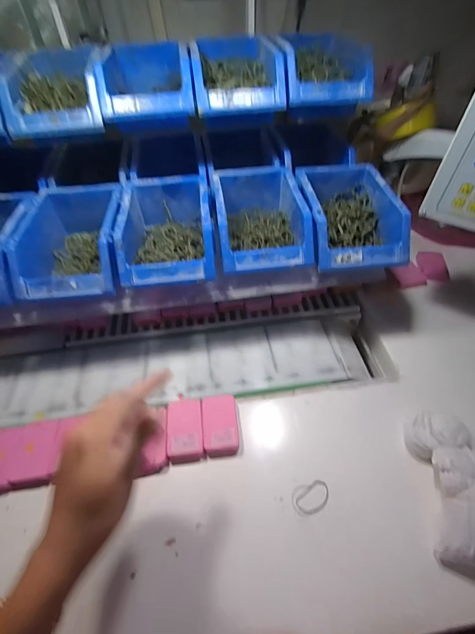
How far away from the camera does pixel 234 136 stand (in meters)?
0.61

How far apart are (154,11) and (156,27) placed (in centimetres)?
2.6

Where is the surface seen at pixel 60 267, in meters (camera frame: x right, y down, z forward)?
(-0.259, -0.072, 0.469)

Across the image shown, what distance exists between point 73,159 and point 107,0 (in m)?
0.39

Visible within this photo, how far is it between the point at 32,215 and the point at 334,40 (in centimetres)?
55.0

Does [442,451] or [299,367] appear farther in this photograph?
[299,367]

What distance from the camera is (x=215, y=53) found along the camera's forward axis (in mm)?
519

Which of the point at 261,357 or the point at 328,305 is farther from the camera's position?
the point at 328,305

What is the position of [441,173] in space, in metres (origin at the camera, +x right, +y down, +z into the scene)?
(0.252, -0.178, 0.396)

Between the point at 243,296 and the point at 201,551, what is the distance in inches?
11.77

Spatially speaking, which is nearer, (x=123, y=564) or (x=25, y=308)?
(x=123, y=564)

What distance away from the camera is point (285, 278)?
455 millimetres

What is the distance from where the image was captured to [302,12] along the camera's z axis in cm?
66.8

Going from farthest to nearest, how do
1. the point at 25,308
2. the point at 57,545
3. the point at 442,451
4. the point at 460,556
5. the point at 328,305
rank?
1. the point at 328,305
2. the point at 25,308
3. the point at 442,451
4. the point at 460,556
5. the point at 57,545

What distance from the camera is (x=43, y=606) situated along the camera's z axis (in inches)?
8.22

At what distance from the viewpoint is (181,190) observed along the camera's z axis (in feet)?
1.63

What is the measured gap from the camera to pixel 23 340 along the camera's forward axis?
557 millimetres

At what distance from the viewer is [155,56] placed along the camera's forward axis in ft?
1.70

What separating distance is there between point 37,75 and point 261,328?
1.649 ft

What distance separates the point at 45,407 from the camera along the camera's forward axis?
43.9 cm

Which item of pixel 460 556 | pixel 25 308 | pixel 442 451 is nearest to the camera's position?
pixel 460 556

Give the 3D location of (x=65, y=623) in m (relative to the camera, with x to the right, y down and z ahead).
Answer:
(-0.162, 0.289, 0.303)

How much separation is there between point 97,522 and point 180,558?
16.2cm
